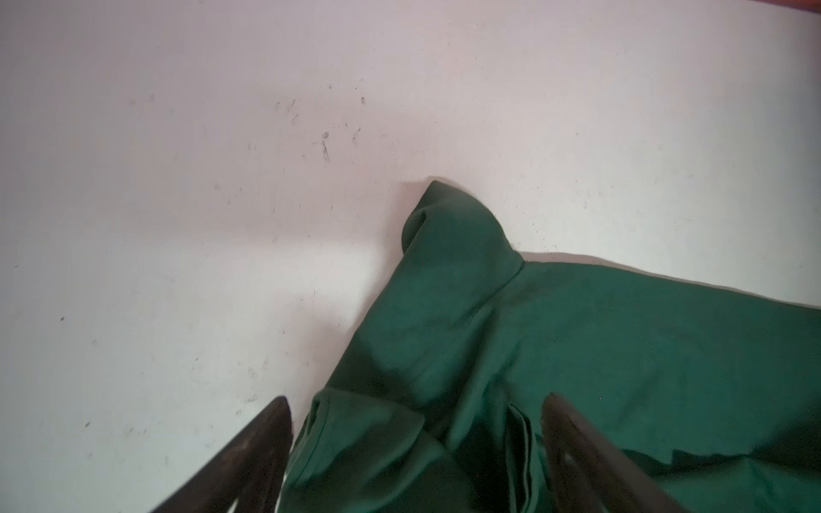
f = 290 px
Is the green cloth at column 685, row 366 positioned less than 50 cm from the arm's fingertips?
yes
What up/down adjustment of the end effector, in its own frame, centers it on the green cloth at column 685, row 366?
down 10.2 cm
